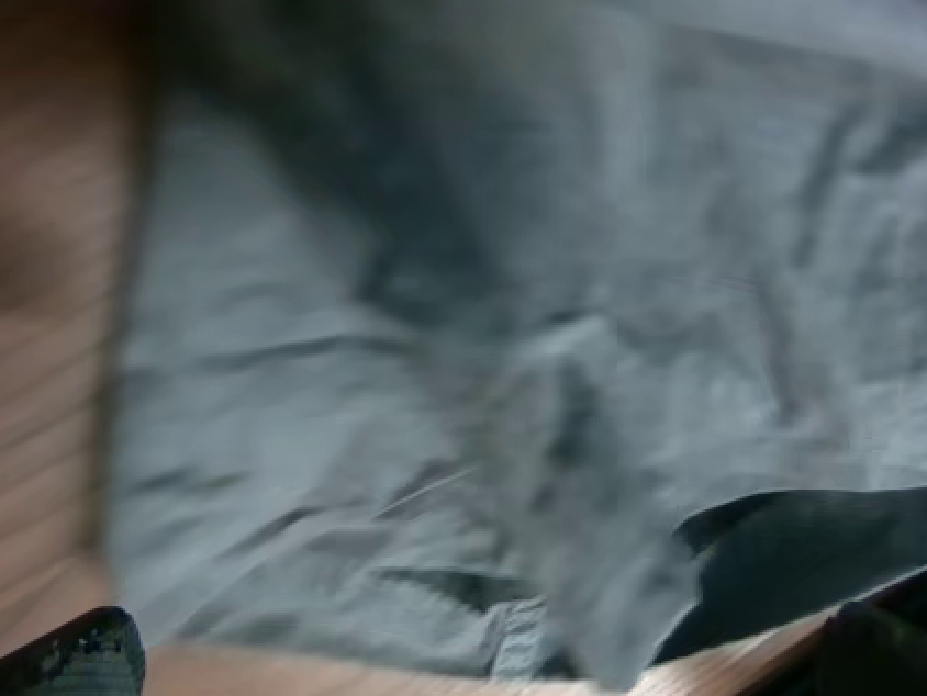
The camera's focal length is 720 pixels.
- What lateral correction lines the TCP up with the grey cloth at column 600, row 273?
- Probably 1.1 inches to the right.
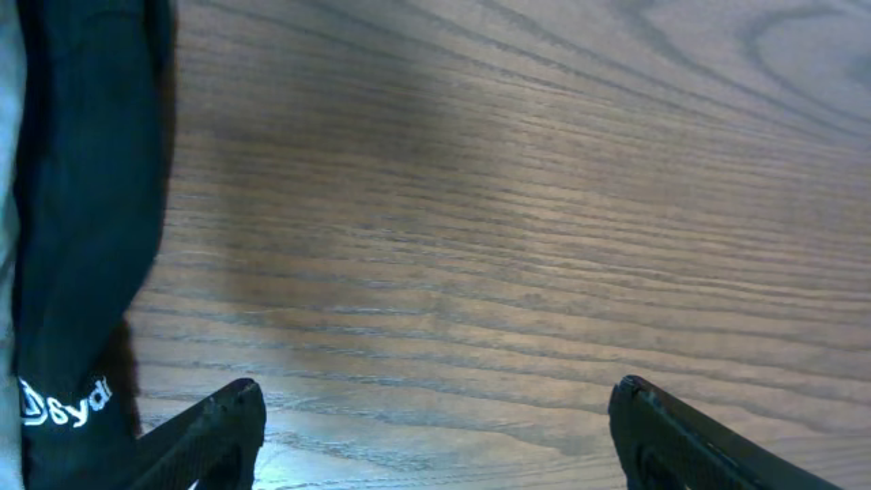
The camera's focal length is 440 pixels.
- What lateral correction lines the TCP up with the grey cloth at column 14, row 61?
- Probably 5.3 inches to the left.
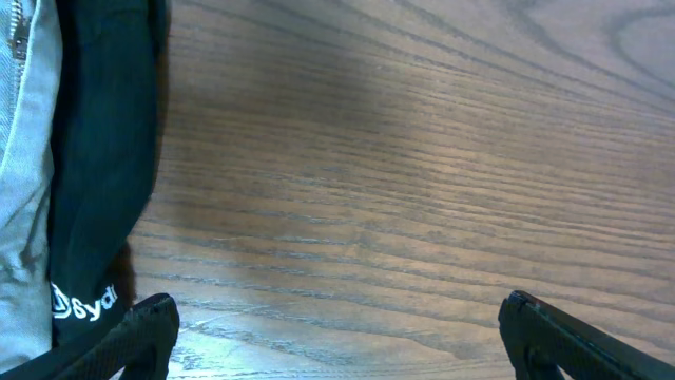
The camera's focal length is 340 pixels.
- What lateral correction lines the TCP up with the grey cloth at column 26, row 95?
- Probably 5.0 inches to the left.
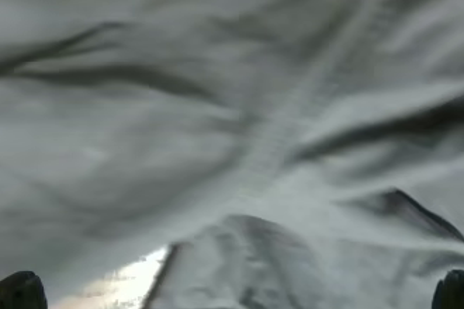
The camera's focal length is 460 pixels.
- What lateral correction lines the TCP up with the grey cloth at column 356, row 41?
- Probably 2.6 inches to the right.
